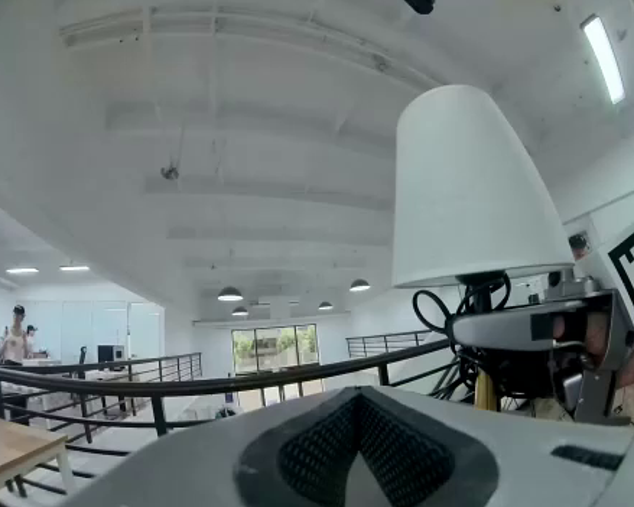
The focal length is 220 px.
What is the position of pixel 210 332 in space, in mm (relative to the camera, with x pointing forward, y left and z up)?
(7890, 4233, -2964)

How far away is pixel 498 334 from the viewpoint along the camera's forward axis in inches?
4.68

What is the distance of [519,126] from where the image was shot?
2.184m

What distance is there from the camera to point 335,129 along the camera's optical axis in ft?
9.360

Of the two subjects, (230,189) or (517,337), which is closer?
(517,337)

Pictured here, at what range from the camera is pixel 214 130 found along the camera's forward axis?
2.701m

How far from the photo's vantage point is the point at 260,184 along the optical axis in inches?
154.13

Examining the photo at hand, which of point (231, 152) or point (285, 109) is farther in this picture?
point (231, 152)

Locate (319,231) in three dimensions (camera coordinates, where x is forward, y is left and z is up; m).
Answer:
(5.498, -0.067, 0.547)

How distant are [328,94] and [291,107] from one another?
484 millimetres

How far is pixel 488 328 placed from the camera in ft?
0.411

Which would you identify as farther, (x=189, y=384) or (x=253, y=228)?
(x=253, y=228)

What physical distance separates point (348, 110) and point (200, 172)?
98.65 inches

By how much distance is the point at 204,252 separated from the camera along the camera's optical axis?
5492 mm

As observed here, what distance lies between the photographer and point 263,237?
524.7 centimetres

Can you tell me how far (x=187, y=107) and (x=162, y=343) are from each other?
5.308 meters

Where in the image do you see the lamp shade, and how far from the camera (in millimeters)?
(474, 188), 125 millimeters

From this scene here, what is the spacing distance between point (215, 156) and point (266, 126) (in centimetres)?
101.0
